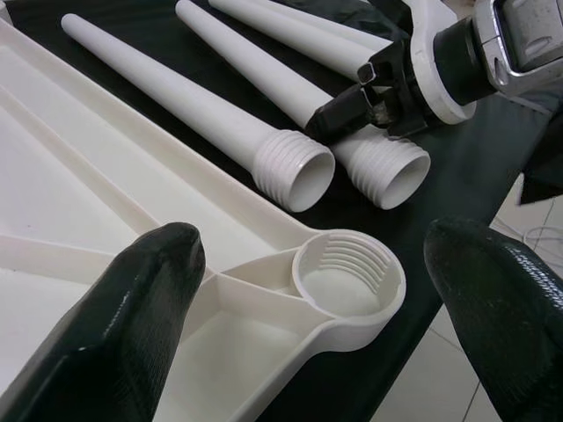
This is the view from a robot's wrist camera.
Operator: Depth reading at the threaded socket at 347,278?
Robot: 7.7 inches
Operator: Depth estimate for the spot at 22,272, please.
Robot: 7.7 inches
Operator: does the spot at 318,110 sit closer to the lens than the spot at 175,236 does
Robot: no
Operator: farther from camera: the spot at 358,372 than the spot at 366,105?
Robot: no
